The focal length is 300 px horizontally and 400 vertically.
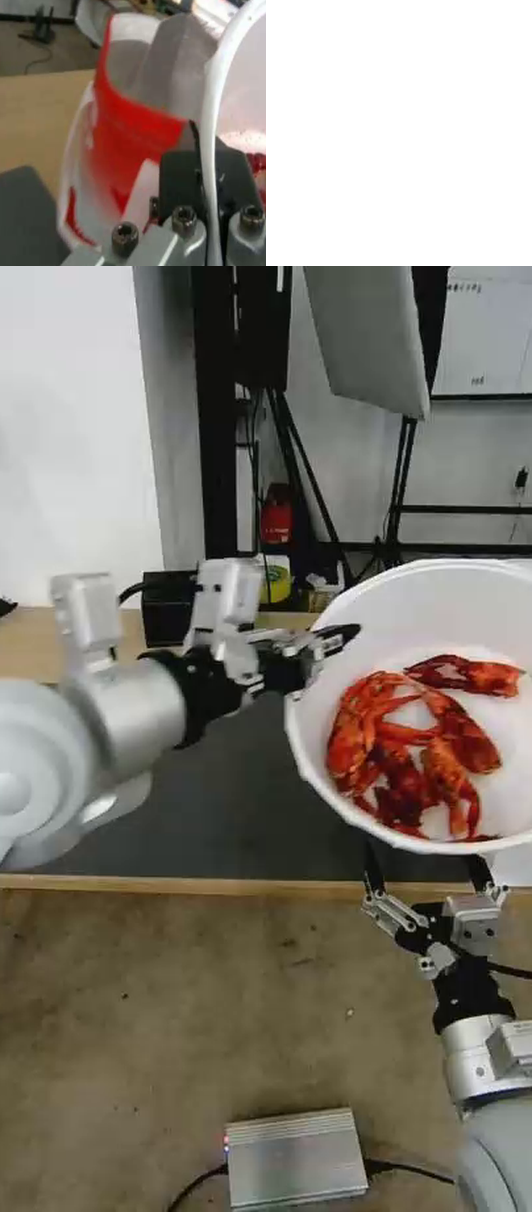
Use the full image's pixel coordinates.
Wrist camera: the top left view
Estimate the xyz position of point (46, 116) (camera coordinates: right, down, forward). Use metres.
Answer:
(-0.203, -0.030, 0.746)

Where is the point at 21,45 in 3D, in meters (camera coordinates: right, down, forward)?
(-1.016, -0.606, 2.920)

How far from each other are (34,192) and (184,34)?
0.340 metres

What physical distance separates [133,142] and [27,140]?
0.460 m

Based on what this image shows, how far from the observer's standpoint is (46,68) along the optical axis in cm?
277.6

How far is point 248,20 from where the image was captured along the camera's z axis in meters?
0.155

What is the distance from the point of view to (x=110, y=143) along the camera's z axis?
27.6cm

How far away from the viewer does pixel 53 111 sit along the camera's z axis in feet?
2.516

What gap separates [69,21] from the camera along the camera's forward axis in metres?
3.567

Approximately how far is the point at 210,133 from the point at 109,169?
171 mm

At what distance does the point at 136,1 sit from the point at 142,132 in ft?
5.413

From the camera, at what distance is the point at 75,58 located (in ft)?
10.159

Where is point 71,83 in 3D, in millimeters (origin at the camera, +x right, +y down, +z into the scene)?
(-172, -108, 895)

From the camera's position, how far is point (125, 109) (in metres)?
0.253

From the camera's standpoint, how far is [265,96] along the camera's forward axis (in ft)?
0.692

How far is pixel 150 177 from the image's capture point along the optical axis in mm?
257
